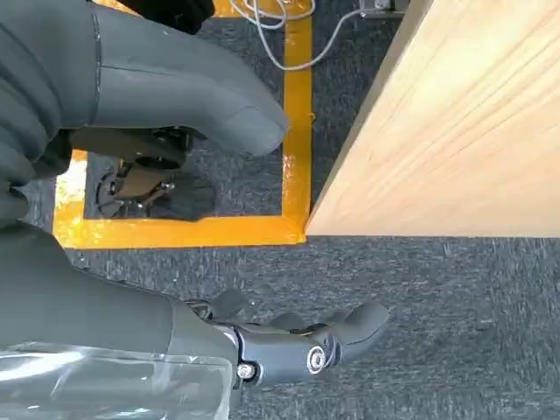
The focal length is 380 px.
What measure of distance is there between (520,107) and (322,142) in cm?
63.2

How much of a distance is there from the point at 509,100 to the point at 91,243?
31.20 inches

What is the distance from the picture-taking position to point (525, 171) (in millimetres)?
350

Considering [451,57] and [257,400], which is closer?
[451,57]

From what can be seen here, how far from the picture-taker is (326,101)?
2.835 ft

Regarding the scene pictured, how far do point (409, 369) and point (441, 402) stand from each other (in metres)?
0.091

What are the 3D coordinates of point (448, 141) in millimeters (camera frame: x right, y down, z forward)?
(127, -52, 281)

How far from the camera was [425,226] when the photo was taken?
2.258 feet

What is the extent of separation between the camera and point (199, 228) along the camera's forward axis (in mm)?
806

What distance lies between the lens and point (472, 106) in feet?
0.735

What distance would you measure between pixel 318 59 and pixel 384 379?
0.712m

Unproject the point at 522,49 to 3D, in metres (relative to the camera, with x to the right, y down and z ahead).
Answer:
(0.111, -0.073, 0.169)

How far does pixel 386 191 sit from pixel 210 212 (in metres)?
0.465

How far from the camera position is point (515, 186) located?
1.339 feet

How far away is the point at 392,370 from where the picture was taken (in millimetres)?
759

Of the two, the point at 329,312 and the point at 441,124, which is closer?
the point at 441,124

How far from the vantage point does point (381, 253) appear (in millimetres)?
801

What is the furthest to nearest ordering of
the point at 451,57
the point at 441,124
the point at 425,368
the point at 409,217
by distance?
the point at 425,368 → the point at 409,217 → the point at 441,124 → the point at 451,57

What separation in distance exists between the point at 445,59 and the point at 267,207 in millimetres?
653

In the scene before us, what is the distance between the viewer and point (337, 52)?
88.3 centimetres

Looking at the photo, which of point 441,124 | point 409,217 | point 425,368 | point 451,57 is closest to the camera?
point 451,57

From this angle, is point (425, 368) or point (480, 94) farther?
point (425, 368)

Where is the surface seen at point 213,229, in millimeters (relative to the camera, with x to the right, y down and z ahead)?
(-141, 42, 807)
